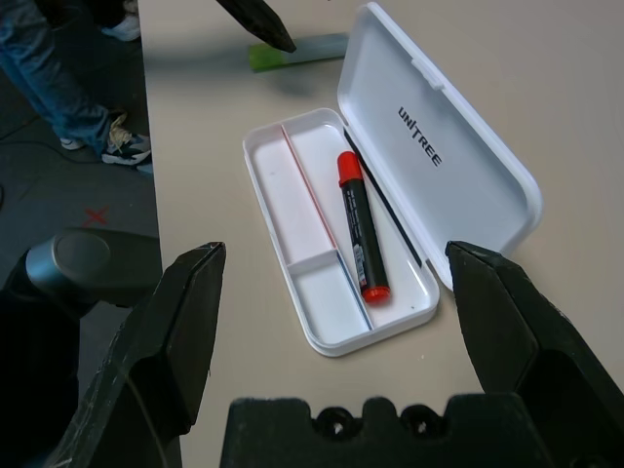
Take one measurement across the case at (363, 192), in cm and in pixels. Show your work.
Physical size ≈ 14.9 cm
Endpoints: (281, 265), (466, 102)
Size in the image = √((466 − 281)² + (265 − 102)²) = 247 px
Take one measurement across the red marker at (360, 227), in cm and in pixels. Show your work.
Physical size ≈ 1.7 cm
Endpoints: (350, 230), (374, 224)
Size in the image = √((374 − 350)² + (230 − 224)²) = 25 px
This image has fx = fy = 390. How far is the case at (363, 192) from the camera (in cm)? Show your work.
Distance from the camera = focal length × physical size ÷ size in the image = 390 × 14.9 ÷ 247 = 23.5 cm
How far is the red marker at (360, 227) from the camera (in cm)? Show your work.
Distance from the camera = focal length × physical size ÷ size in the image = 390 × 1.7 ÷ 25 = 26.5 cm
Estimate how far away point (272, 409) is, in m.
0.061
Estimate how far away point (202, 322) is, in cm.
9.9
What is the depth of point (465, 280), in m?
0.106
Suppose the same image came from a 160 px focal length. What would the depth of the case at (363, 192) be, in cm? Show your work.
Distance from the camera = focal length × physical size ÷ size in the image = 160 × 14.9 ÷ 247 = 9.7 cm
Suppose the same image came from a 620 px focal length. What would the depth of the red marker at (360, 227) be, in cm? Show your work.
Distance from the camera = focal length × physical size ÷ size in the image = 620 × 1.7 ÷ 25 = 42.2 cm
